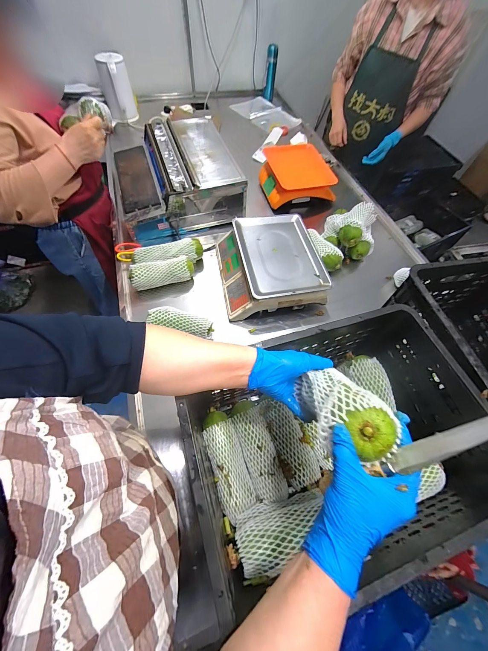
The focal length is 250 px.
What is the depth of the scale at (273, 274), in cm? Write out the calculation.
Edge pixels: (223, 292), (328, 272)
Real size ≈ 35.2 cm
Size in pixels = √((328 - 223)² + (292 - 272)²) = 107 px
Distance from the camera = focal length · real size / size in pixels = 250 · 35.2 / 107 = 82.2 cm
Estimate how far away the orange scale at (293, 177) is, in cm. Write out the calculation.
Edge pixels: (258, 178), (338, 178)
Real size ≈ 34.3 cm
Size in pixels = 338 - 258 = 80 px
Distance from the camera = focal length · real size / size in pixels = 250 · 34.3 / 80 = 107.2 cm
